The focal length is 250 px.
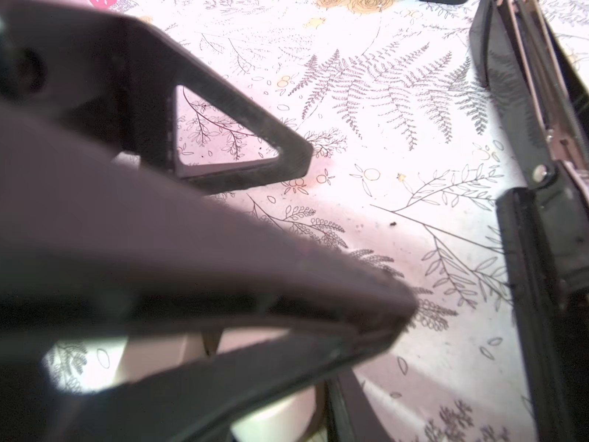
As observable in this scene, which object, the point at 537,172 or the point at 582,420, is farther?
the point at 537,172

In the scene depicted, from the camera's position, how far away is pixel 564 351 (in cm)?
8.0

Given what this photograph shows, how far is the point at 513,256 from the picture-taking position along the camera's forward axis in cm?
10.1

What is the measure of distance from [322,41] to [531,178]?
18.2 centimetres

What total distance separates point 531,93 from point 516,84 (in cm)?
1.3

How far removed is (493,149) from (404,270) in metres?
0.081

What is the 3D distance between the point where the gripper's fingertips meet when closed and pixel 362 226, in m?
0.065

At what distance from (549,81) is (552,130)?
29mm

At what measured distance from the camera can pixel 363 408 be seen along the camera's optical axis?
0.207 ft

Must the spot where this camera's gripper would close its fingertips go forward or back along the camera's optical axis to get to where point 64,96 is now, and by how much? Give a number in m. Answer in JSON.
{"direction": "back", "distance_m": 0.037}

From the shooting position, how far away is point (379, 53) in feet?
0.612

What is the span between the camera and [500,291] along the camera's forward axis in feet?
0.328

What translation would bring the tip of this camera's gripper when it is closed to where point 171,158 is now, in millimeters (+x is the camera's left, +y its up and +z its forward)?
(50, 73, 10)

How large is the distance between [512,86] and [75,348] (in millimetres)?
246

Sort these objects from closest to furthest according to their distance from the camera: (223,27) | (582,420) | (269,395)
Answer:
1. (269,395)
2. (582,420)
3. (223,27)

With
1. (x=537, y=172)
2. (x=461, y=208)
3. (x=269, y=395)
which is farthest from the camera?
(x=461, y=208)

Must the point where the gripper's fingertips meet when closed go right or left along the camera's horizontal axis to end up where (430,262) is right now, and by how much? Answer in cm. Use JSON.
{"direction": "right", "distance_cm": 6.2}

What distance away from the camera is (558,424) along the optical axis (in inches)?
2.95

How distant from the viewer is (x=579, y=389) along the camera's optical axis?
0.246 feet

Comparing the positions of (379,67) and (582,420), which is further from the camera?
(379,67)

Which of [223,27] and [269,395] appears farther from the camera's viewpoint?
[223,27]

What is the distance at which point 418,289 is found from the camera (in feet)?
0.347

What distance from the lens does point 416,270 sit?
11.0cm

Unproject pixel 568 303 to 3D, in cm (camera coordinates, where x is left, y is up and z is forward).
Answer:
(-8.8, -2.5, 8.2)

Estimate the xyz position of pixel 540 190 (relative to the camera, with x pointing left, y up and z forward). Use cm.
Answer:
(-9.5, 1.1, 9.7)

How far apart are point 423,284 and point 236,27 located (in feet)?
0.925

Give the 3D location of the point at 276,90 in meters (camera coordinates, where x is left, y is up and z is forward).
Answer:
(0.014, 0.094, 0.188)
